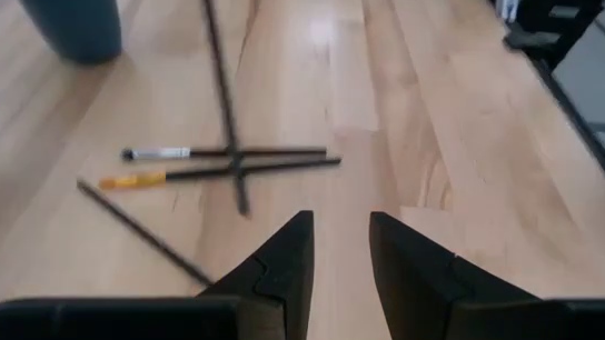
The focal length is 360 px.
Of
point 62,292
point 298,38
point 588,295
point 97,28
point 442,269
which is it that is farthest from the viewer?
point 298,38

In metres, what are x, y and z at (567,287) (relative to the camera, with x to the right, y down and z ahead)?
(0.177, 0.078, 0.233)

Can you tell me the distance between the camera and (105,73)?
1.076 ft

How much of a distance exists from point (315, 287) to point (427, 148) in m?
0.16

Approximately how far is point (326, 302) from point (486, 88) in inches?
11.47

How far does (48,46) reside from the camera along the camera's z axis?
34.6 cm

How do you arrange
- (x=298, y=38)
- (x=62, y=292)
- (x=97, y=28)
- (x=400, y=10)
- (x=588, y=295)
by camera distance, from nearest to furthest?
(x=62, y=292) → (x=588, y=295) → (x=97, y=28) → (x=298, y=38) → (x=400, y=10)

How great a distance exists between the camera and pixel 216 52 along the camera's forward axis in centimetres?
36.5

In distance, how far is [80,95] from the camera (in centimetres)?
30.7

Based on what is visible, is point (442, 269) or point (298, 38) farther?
point (298, 38)

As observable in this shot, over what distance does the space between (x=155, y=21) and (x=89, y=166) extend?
0.670ft

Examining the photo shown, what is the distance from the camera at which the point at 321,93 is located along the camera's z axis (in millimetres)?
339

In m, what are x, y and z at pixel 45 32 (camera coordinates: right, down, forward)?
(-0.218, -0.117, 0.306)

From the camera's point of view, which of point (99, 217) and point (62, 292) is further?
point (99, 217)

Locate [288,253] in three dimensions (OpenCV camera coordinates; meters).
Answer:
(-0.003, 0.018, 0.077)

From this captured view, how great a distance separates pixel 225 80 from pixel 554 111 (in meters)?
0.33

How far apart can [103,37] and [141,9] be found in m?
0.10

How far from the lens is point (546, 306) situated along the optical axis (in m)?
0.04

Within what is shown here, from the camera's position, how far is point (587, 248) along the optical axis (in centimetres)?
25.4

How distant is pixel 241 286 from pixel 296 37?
375 millimetres

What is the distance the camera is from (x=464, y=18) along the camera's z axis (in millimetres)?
473

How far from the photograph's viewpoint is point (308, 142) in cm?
29.7

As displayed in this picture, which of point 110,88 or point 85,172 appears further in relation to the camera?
point 110,88
